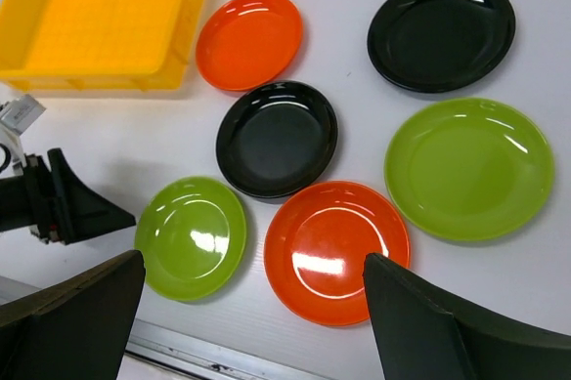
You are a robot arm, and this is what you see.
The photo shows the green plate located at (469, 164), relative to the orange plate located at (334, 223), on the right.
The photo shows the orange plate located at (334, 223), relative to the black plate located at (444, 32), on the left.
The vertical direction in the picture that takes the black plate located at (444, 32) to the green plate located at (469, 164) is down.
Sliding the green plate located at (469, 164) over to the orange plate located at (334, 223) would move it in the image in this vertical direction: down.
